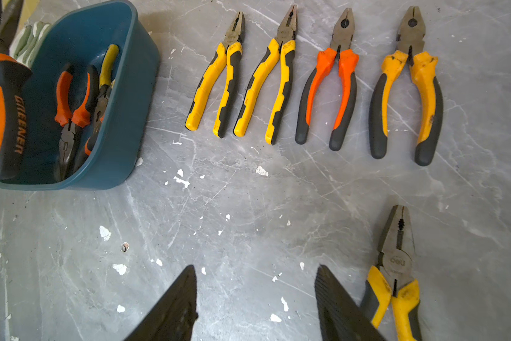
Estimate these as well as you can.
### Suppose the camera were aimed squarely at the orange-and-black plier at pixel [73, 121]. Which way, right or left, should it pan to center the pliers at pixel [410, 53]?
right

### Someone faces the lens and wants the orange-and-black plier at pixel [73, 121]. Starting from the pliers at pixel [410, 53], which way should they reach, their left or right?
right

### Which side border of the image, right or left, has less space between it and the dark teal storage box at pixel [102, 24]?
left

### Starting at the middle of the photo, does the path to the dark teal storage box at pixel [102, 24] head away from or towards the left border?
towards

